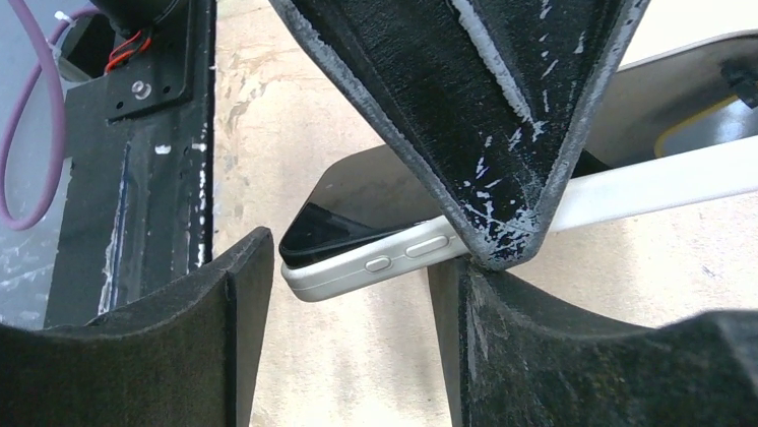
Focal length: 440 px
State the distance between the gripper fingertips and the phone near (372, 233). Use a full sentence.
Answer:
The gap from the gripper tips to the phone near (372, 233) is around 1.3 inches.
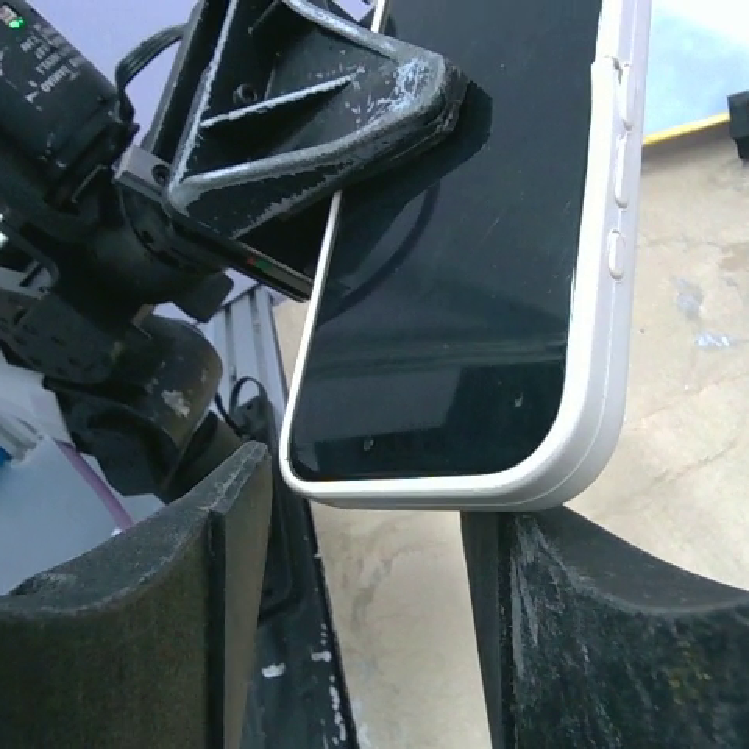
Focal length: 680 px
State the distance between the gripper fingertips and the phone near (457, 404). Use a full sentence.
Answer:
The gap from the gripper tips to the phone near (457, 404) is around 1.9 inches.
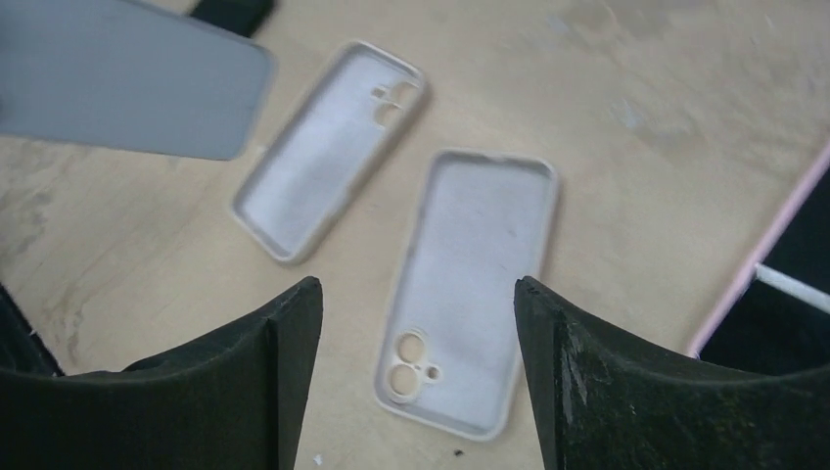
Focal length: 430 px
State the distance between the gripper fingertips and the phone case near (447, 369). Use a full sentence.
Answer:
The gap from the gripper tips to the phone case near (447, 369) is around 3.9 inches.
